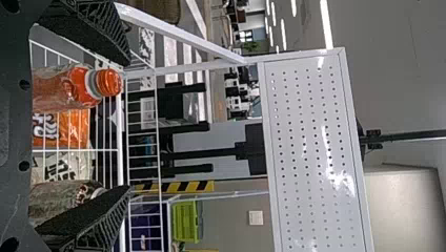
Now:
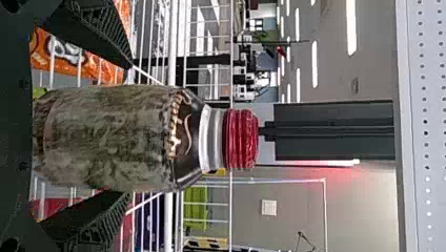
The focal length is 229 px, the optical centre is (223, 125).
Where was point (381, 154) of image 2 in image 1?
hidden
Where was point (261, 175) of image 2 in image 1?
[244, 188]
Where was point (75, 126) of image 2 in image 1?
[36, 208]
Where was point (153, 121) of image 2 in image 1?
[67, 204]
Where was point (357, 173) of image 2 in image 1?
hidden
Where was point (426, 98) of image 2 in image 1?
[281, 146]
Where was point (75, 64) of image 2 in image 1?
[53, 139]
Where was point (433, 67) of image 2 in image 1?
[284, 125]
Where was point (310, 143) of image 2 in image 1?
hidden
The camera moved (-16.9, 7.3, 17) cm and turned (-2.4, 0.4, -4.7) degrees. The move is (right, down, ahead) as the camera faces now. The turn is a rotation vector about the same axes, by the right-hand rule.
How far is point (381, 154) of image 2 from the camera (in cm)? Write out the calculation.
Same point in image 1: hidden, so can't triangulate
Depth ≈ 121.7 cm
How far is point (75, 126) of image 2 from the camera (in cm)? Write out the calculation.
Same point in image 1: (36, 208)
Lens distortion: small
Without the rotation = (36, 208) rotated by (2.4, -0.4, 4.7) degrees = (30, 182)
Disparity in y = 182 - 126 = 56 px
Pixels from centre = 182 - 125 = 57 px
Depth = (focal length * move down - pixels from centre * move ahead) / disparity = (229 * 7.3 - 57 * 17) / 56 = (1671.7 - 969) / 56 = 702.7 / 56 = 12.5 cm
